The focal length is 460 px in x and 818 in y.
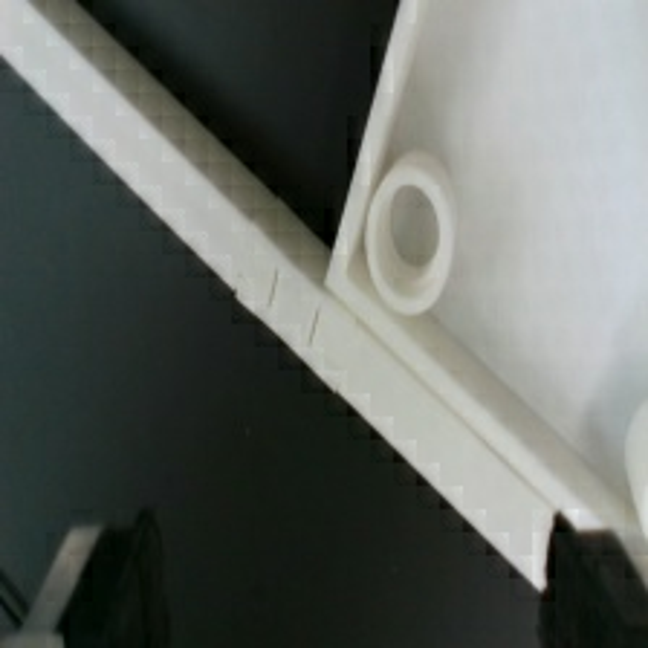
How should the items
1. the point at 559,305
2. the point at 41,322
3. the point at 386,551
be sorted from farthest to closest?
the point at 41,322, the point at 386,551, the point at 559,305

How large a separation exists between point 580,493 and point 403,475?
0.255ft

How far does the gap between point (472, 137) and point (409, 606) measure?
0.14 meters

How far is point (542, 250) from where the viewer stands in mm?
187

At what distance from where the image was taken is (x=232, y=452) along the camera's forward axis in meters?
0.26

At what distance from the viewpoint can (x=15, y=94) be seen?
25.4cm

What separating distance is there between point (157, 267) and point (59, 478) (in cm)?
12.6

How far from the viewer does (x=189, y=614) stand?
290 mm

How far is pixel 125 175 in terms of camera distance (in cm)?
20.6

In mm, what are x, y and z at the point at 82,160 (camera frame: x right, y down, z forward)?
(-133, -48, 249)

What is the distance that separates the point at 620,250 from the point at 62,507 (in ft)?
1.08

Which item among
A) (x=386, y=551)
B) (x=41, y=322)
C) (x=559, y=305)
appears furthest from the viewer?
(x=41, y=322)

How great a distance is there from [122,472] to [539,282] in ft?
0.80

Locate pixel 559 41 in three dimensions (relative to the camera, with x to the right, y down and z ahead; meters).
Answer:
(0.087, -0.058, 0.172)

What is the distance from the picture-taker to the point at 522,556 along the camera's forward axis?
185 mm

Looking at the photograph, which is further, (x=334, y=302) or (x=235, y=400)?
(x=235, y=400)

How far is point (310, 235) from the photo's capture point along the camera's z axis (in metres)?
0.21

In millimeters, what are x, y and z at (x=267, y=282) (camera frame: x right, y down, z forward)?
(-26, -9, 197)

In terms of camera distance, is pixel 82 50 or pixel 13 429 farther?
pixel 13 429

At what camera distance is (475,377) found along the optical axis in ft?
0.63

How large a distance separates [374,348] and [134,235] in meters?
0.14

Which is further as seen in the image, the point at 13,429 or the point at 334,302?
the point at 13,429

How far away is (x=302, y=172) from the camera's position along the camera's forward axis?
0.21 m
